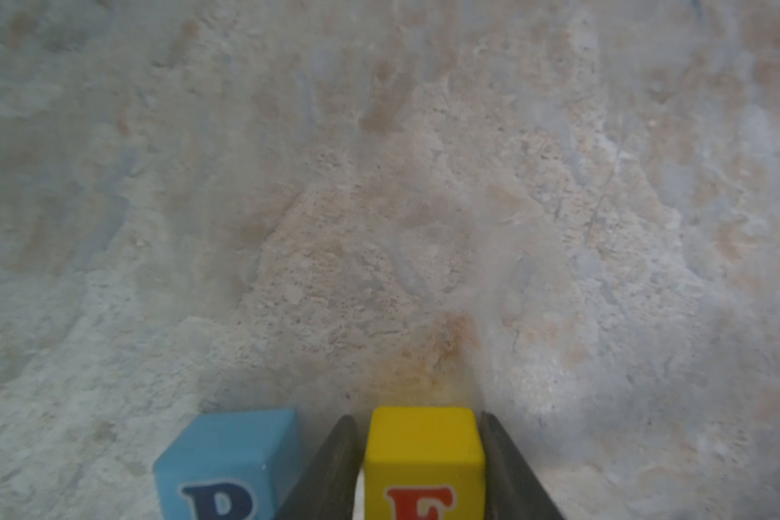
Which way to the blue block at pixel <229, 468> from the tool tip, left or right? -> left
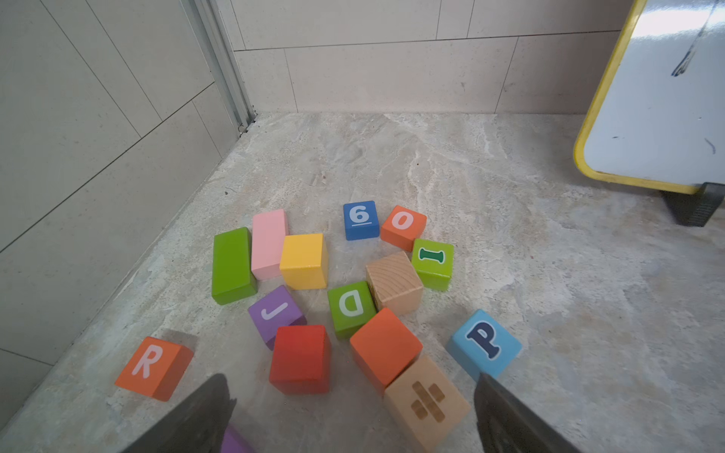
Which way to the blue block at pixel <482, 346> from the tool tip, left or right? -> right
